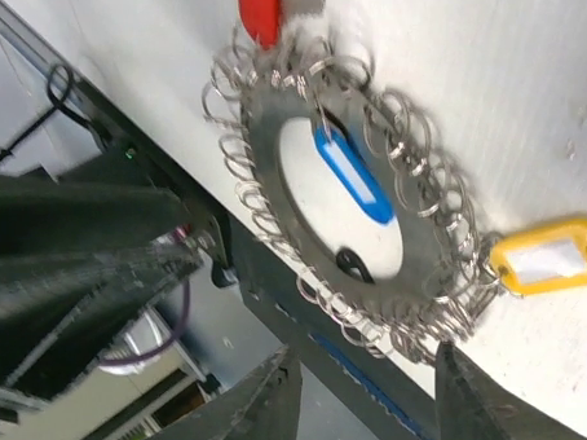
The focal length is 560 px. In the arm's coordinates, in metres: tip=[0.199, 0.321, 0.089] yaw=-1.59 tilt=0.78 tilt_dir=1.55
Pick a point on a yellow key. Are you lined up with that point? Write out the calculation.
Yellow key: pixel (563, 256)
Spot straight below the gripper: (527, 219)
Gap right in the image ≈ 0.016 m
Gap up in the image ≈ -0.005 m
Image right, in the arm's axes = (cos(yaw), sin(yaw)) = (cos(-1.59), sin(-1.59)) = (-0.019, -1.000)
Image up, in the arm's axes = (-sin(yaw), cos(yaw)) = (1.000, -0.019)
Move = gap right · image right + gap up · image up = 0.016 · (-0.019, -1.000) + (-0.005) · (1.000, -0.019) = (-0.005, -0.016) m
Target = tip + move = (0.199, 0.321) + (-0.005, -0.016) = (0.194, 0.305) m
Distance to move = √((-0.005)² + (-0.016)²) = 0.017 m
Lined up (within 0.02 m)? 0.017 < 0.02, so yes
